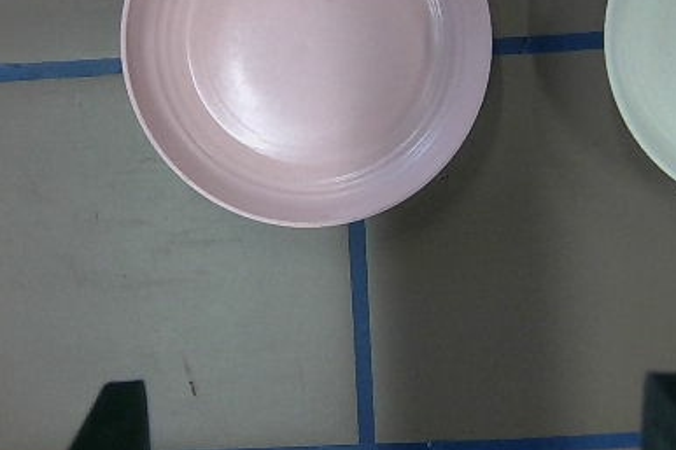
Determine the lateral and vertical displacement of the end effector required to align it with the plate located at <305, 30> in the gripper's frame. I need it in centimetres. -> Left 2.7 cm / up 6.5 cm.
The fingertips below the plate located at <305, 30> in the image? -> Yes.
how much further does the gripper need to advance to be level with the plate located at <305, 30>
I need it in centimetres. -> 31.3 cm.
